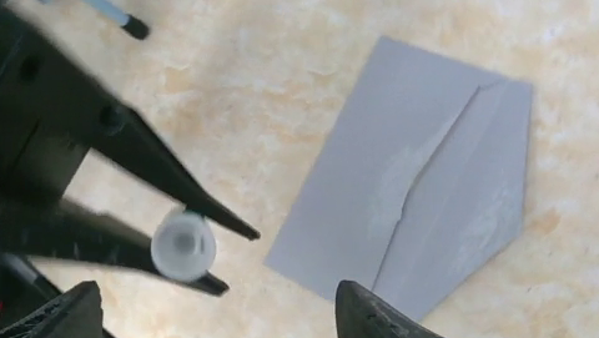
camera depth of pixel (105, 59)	0.573 meters
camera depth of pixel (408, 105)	0.466 meters
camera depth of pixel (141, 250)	0.180 meters
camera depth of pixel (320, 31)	0.508 meters
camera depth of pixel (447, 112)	0.456 meters
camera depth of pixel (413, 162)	0.452 meters
